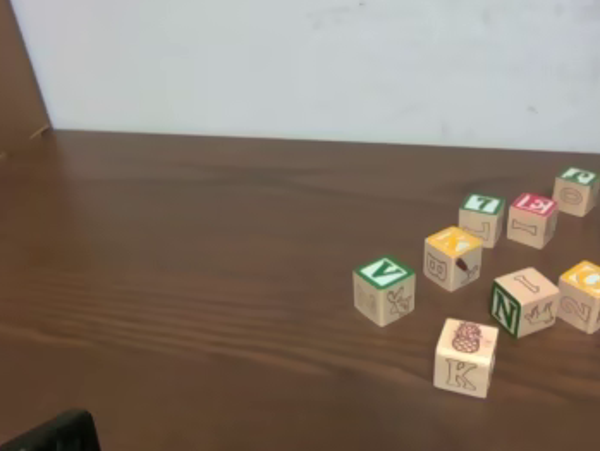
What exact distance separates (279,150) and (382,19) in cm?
17.5

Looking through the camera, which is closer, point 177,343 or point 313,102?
point 177,343

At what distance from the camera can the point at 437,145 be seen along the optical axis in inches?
23.74

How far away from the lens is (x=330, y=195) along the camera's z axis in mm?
523

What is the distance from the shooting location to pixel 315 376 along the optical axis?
328 millimetres

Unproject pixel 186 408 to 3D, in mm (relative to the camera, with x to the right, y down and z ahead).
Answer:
(-62, 102, 317)

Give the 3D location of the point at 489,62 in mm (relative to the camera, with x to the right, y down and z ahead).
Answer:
(191, -164, 550)

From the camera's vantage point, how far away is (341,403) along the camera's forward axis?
30.7 cm

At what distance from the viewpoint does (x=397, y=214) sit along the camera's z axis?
1.585 ft

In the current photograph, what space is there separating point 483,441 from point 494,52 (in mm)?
404

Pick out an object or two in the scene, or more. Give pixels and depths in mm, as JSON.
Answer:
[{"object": "white wall", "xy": [497, 21], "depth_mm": 529}]

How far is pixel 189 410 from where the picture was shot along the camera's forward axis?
0.315 m

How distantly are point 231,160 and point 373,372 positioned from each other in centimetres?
34.7

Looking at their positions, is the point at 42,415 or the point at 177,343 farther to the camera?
the point at 177,343

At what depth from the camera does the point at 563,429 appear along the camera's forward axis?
0.902ft

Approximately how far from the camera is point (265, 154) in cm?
62.0

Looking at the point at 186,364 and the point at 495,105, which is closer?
the point at 186,364

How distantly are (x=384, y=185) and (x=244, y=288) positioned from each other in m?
0.190
